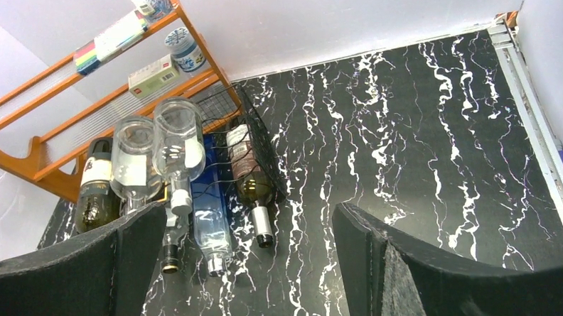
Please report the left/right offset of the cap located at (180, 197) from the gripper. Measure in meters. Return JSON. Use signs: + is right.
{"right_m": -0.125}
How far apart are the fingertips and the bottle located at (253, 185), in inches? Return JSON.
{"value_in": 16.6}
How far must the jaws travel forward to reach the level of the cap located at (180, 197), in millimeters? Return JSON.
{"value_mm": 204}
